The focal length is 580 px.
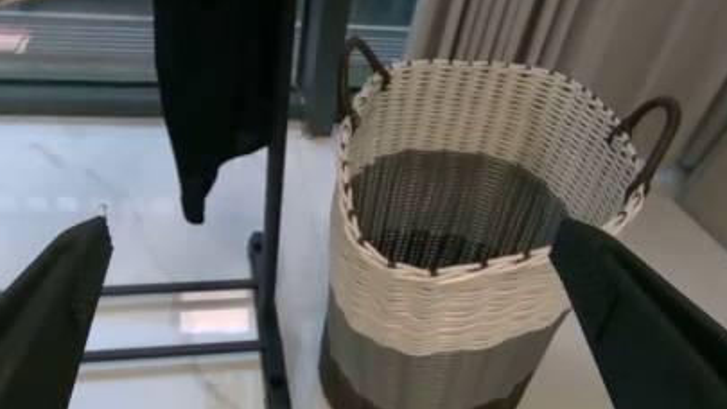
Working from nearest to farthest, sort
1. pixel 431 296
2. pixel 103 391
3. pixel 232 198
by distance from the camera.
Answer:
pixel 431 296
pixel 103 391
pixel 232 198

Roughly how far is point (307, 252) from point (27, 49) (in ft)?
2.764

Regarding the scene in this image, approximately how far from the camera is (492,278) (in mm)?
545

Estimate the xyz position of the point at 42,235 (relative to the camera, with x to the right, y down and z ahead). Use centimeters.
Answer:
(-61.8, 5.8, 105.0)

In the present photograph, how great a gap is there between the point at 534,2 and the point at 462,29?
0.520 feet

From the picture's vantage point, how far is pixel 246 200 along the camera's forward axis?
126.2 centimetres

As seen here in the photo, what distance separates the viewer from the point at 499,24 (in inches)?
51.74

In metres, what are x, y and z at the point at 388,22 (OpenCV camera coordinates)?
(0.058, -0.450, 1.501)

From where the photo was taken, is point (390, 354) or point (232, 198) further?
point (232, 198)

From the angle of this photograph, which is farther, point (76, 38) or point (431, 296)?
point (76, 38)

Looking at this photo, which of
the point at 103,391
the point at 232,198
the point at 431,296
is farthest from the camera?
the point at 232,198

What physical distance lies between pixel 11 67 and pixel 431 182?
106.0cm

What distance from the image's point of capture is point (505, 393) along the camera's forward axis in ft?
2.531

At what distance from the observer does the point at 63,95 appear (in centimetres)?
134.4

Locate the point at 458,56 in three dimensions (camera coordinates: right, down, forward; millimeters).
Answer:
(205, -324, 1346)

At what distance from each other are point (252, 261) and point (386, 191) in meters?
0.301

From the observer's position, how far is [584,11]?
136.8cm

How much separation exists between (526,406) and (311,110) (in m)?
0.850

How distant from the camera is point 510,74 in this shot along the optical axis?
3.091ft

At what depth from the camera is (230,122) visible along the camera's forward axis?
2.325ft

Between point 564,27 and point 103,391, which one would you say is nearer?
point 103,391

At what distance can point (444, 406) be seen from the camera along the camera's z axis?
0.704 m

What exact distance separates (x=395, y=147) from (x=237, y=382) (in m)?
0.452
